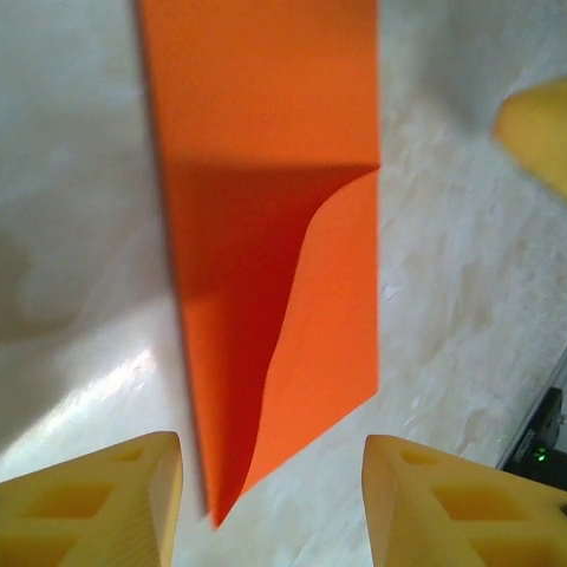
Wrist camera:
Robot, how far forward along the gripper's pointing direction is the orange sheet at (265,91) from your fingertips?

0.073 meters.

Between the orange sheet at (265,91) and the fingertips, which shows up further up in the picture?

The orange sheet at (265,91).

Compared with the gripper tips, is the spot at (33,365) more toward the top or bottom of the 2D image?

Top.

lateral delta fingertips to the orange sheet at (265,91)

Left: 0.002 meters.

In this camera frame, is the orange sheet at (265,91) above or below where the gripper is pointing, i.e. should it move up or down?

Up.

